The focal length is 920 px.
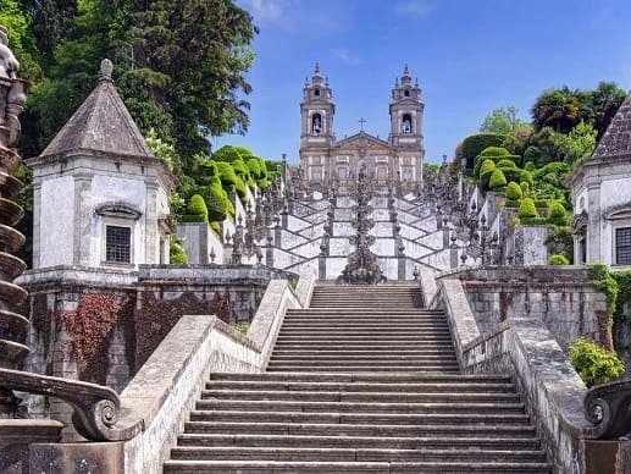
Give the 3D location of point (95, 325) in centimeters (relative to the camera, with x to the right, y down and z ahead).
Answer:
(-580, 234, 2450)

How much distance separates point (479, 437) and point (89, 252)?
1659 centimetres

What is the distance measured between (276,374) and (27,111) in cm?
2601

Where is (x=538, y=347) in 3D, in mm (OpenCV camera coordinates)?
(2823, 1397, 11463)

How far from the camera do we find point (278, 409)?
12.1m

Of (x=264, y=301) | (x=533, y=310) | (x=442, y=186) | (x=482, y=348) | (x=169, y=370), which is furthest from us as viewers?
(x=442, y=186)

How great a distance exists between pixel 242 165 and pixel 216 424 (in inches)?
1827

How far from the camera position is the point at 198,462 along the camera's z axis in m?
10.5

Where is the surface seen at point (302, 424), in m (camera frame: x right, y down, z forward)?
(-0.17, 2.34, 11.46)

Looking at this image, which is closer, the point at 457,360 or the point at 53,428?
the point at 53,428

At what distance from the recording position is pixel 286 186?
7293cm

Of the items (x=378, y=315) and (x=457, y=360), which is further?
(x=378, y=315)

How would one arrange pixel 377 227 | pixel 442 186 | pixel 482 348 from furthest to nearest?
1. pixel 442 186
2. pixel 377 227
3. pixel 482 348

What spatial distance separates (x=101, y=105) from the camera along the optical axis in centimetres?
2744

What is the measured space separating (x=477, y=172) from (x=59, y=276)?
4121 centimetres

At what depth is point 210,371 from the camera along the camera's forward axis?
12.9 metres

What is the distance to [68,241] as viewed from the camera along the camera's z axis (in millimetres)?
25532

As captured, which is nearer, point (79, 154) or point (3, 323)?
point (3, 323)

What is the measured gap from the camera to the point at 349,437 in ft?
36.5

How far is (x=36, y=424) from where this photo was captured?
8.32 meters

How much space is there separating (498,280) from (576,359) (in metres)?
6.05

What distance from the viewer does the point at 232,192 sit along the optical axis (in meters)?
49.9

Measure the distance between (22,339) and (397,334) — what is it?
11570 millimetres
